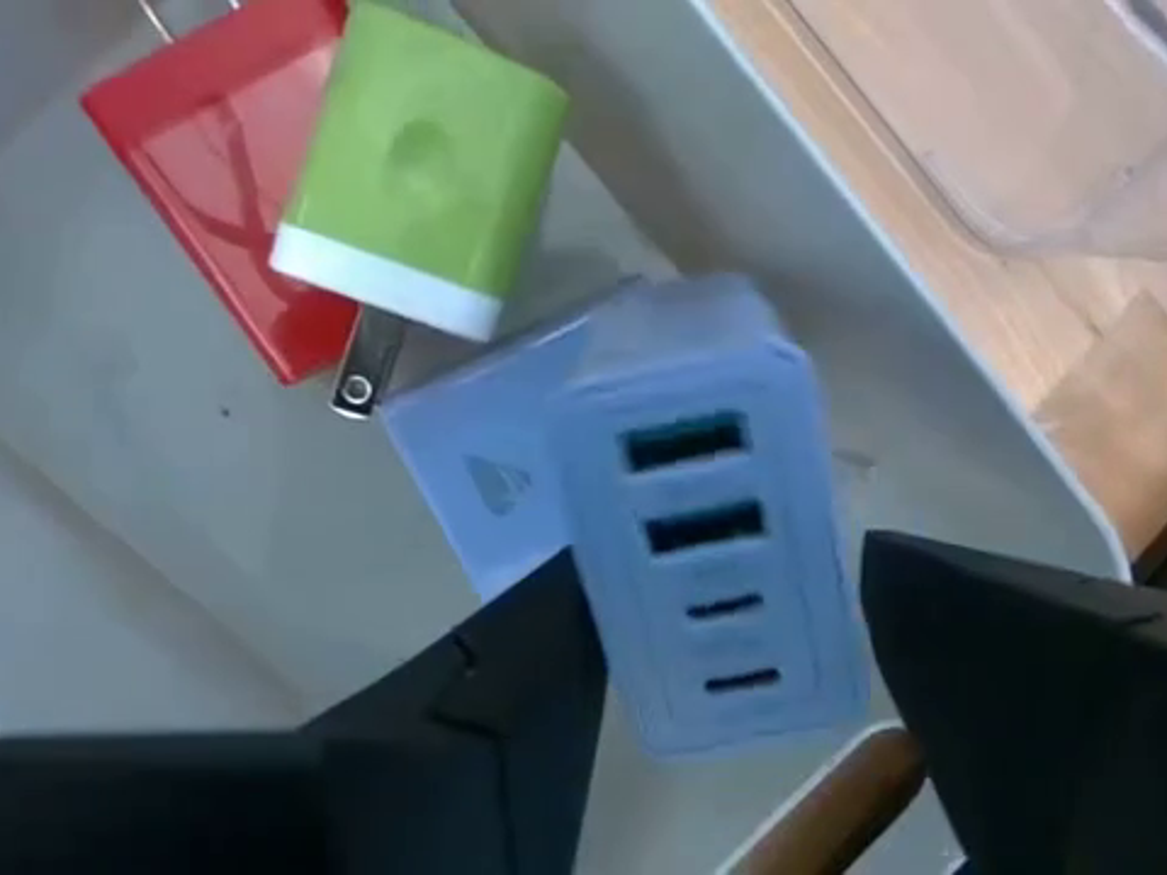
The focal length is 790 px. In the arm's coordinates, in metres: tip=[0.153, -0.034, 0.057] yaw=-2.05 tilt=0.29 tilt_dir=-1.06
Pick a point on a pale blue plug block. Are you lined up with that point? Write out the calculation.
Pale blue plug block: pixel (701, 548)
Going straight down, the gripper lands at: (749, 569)
Offset right in the image ≈ -0.012 m
Offset up in the image ≈ 0.010 m
Image right, in the arm's axes = (cos(yaw), sin(yaw)) = (cos(-2.05), sin(-2.05)) = (-0.461, -0.887)
Image up, in the arm's axes = (-sin(yaw), cos(yaw)) = (0.887, -0.461)
Move = offset right × image right + offset up × image up = -0.012 × (-0.461, -0.887) + 0.010 × (0.887, -0.461) = (0.014, 0.006) m
Target = tip + move = (0.153, -0.034) + (0.014, 0.006) = (0.167, -0.028) m
Length of the move = √(0.014² + 0.006²) = 0.015 m
Lined up (within 0.02 m)? 0.015 < 0.02, so yes
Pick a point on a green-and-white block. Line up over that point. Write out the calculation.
Green-and-white block: pixel (416, 166)
Going straight down, the gripper lands at: (749, 569)
Offset right in the image ≈ -0.045 m
Offset up in the image ≈ 0.053 m
Image right, in the arm's axes = (cos(yaw), sin(yaw)) = (cos(-2.05), sin(-2.05)) = (-0.461, -0.887)
Image up, in the arm's axes = (-sin(yaw), cos(yaw)) = (0.887, -0.461)
Move = offset right × image right + offset up × image up = -0.045 × (-0.461, -0.887) + 0.053 × (0.887, -0.461) = (0.068, 0.015) m
Target = tip + move = (0.153, -0.034) + (0.068, 0.015) = (0.221, -0.019) m
Length of the move = √(0.068² + 0.015²) = 0.070 m
Lined up to begin with (within 0.02 m)? 0.070 ≥ 0.02, so no
